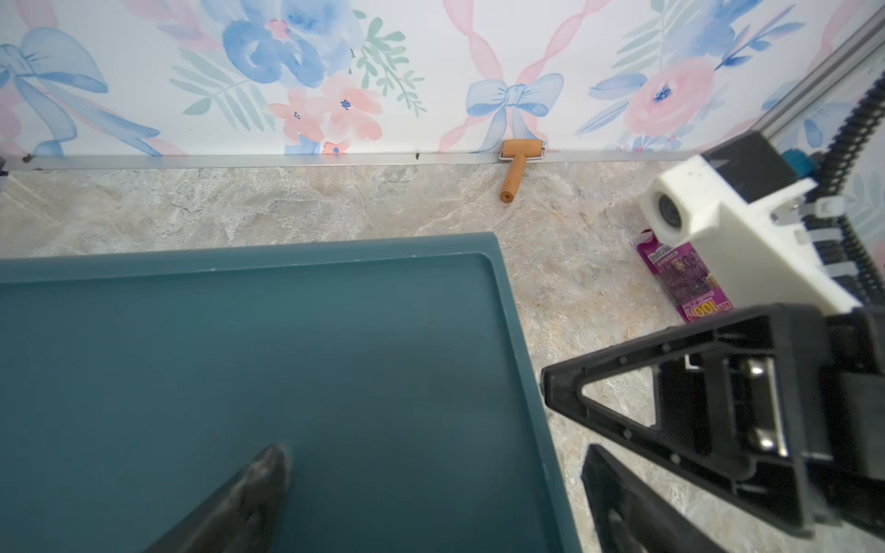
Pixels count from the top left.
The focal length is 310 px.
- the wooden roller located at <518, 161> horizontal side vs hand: Right
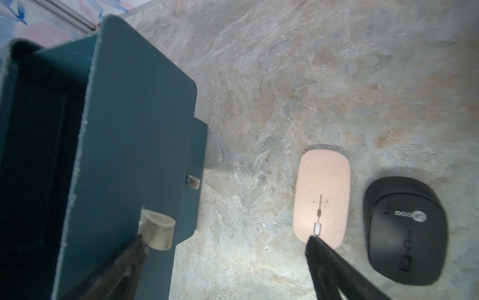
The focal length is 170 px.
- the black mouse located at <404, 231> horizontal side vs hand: Right
